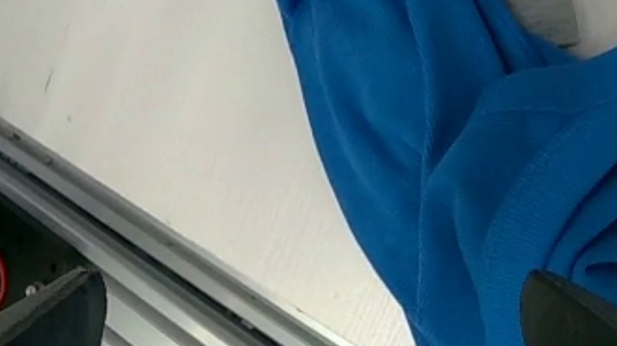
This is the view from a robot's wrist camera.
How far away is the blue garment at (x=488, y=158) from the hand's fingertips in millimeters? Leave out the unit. 137
